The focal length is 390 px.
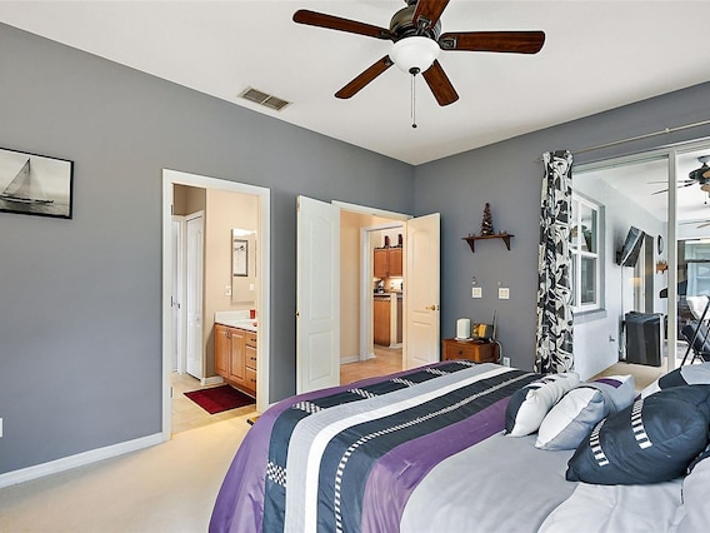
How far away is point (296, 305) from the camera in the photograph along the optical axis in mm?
3904

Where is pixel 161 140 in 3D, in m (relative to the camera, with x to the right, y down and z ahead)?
(-1.54, -1.01, 3.19)

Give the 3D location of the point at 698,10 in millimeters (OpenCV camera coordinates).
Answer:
(1985, -1477, 2183)

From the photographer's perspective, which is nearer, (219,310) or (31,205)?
(31,205)

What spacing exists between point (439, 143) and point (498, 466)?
3.83 meters

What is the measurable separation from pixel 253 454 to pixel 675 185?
367 centimetres

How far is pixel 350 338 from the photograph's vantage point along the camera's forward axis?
614 cm

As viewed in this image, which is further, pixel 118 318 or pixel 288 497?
pixel 118 318

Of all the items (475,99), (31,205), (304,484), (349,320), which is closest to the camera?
(304,484)

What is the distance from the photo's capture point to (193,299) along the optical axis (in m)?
5.14

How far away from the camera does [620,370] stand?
3520mm

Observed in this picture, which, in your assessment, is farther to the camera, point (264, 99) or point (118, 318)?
point (264, 99)

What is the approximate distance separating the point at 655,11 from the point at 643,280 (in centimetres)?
215

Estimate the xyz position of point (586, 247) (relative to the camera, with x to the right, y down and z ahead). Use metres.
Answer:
(2.39, -0.20, 3.93)

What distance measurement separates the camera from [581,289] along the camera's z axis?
393 centimetres

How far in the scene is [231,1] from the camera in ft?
7.42

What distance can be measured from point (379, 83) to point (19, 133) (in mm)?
2499

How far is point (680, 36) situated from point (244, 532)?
367cm

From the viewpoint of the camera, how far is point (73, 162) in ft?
9.15

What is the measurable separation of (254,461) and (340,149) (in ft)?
11.6

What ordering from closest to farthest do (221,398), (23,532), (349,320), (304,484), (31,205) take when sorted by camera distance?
(304,484) < (23,532) < (31,205) < (221,398) < (349,320)

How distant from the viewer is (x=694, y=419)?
3.31ft

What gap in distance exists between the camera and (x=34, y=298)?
263 cm
